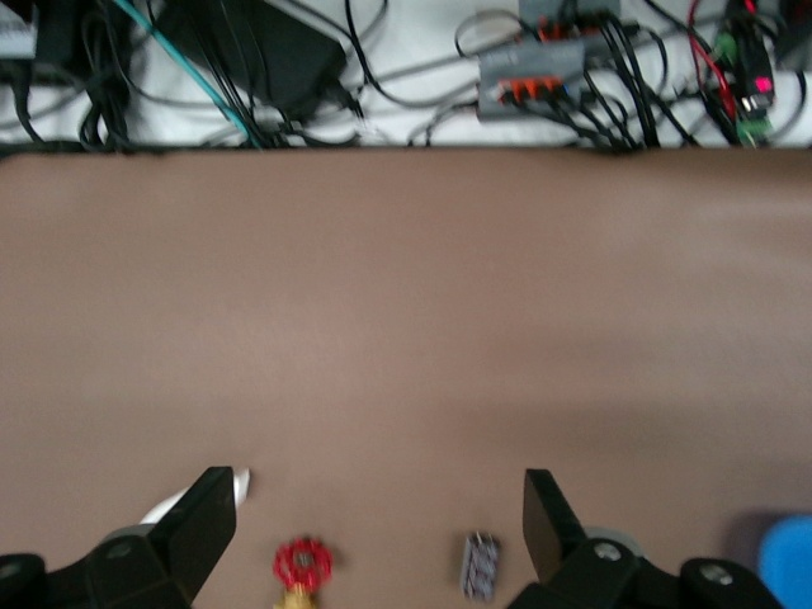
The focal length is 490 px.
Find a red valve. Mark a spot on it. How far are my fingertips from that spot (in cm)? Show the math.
Where the fingertips would meet: at (379, 495), depth ≈ 16.4 cm
Red valve: at (302, 563), depth ≈ 42.2 cm
Forward = object depth - fingertip depth = 42.2 - 16.4 = 25.8 cm
Right of the fingertips ≈ -8.2 cm
Down from the fingertips ≈ 15.7 cm
Distance = √(forward² + right² + down²) = √(25.8² + (-8.2)² + 15.7²) = 31.3 cm
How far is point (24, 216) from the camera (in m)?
0.504
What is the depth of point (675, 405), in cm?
44.2
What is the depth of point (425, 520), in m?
0.450
